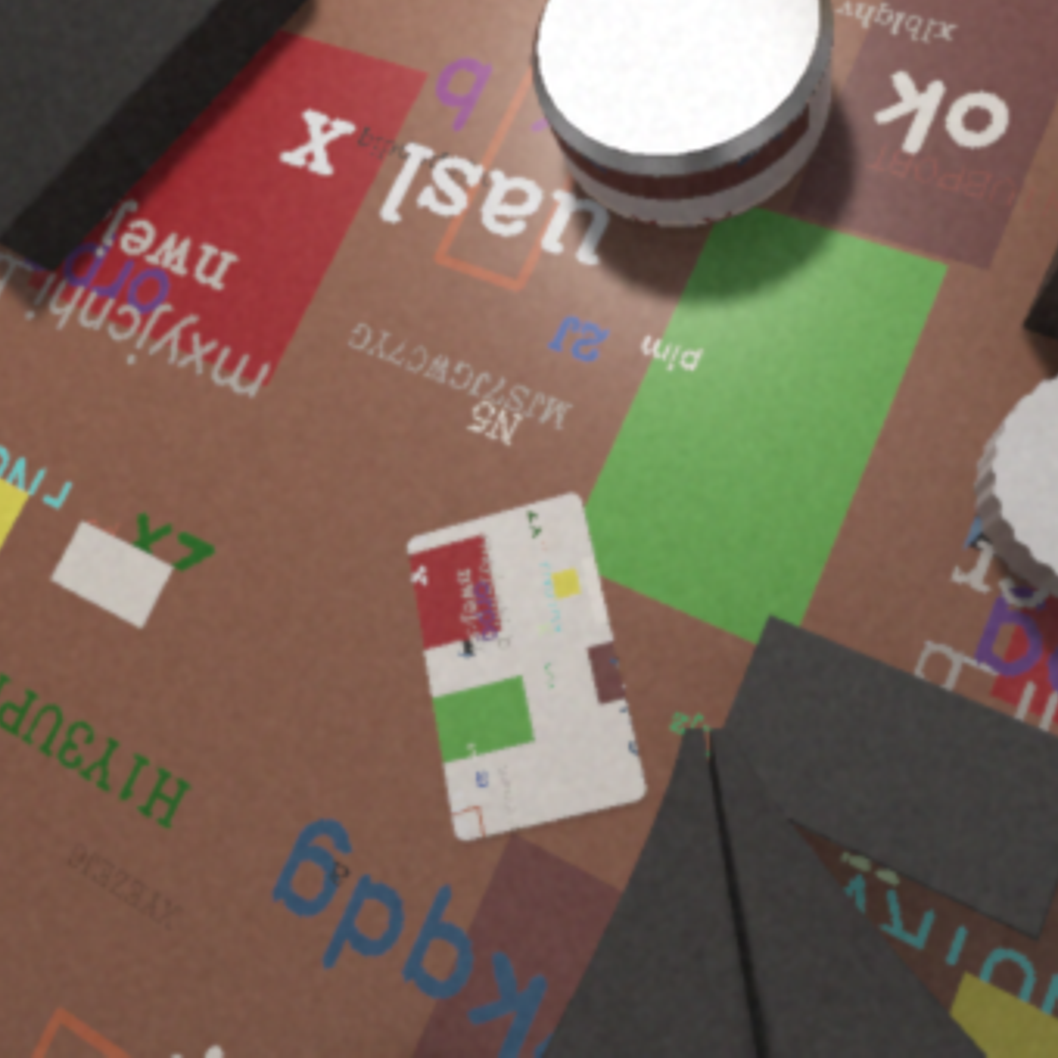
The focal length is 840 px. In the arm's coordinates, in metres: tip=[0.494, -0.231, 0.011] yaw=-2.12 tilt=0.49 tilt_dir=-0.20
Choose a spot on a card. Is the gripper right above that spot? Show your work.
Card: pixel (524, 670)
Where the gripper would land: (728, 739)
Offset right in the picture ≈ -0.060 m
Offset up in the picture ≈ 0.015 m
Picture right, in the arm's axes = (cos(yaw), sin(yaw)) = (cos(-2.12), sin(-2.12)) = (-0.522, -0.853)
Picture up, in the arm's axes = (-sin(yaw), cos(yaw)) = (0.853, -0.522)
Move = offset right * picture right + offset up * picture up = -0.060 * (-0.522, -0.853) + 0.015 * (0.853, -0.522) = (0.044, 0.043) m
Goal = tip + move = (0.494, -0.231) + (0.044, 0.043) = (0.538, -0.188) m
Length of the move = sqrt(0.044^2 + 0.043^2) = 0.062 m
Lined up (within 0.02 m)? 0.062 >= 0.02, so no
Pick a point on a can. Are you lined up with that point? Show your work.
Can: pixel (686, 73)
Where the gripper would land: (728, 739)
Offset right in the picture ≈ -0.008 m
Offset up in the picture ≈ 0.172 m
Picture right, in the arm's axes = (cos(yaw), sin(yaw)) = (cos(-2.12), sin(-2.12)) = (-0.522, -0.853)
Picture up, in the arm's axes = (-sin(yaw), cos(yaw)) = (0.853, -0.522)
Move = offset right * picture right + offset up * picture up = -0.008 * (-0.522, -0.853) + 0.172 * (0.853, -0.522) = (0.151, -0.083) m
Goal = tip + move = (0.494, -0.231) + (0.151, -0.083) = (0.645, -0.314) m
Length of the move = sqrt(0.151^2 + (-0.083)^2) = 0.172 m
Lined up (within 0.02 m)? 0.172 >= 0.02, so no
